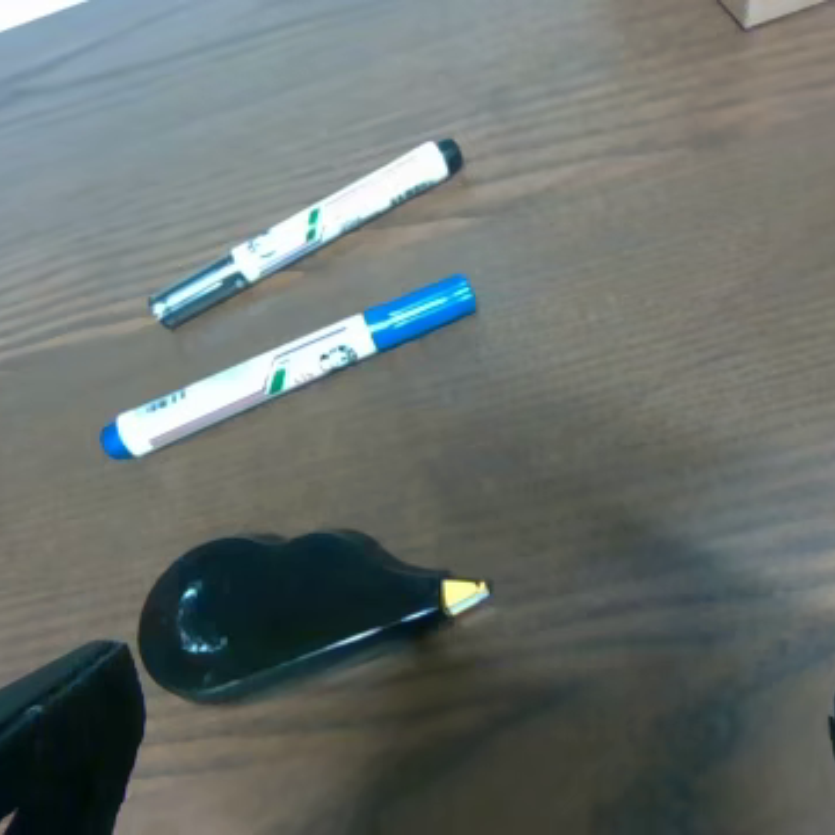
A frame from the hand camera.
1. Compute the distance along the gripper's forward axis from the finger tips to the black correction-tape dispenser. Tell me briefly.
Estimated 0.090 metres.
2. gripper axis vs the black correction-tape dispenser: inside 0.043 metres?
Nope.
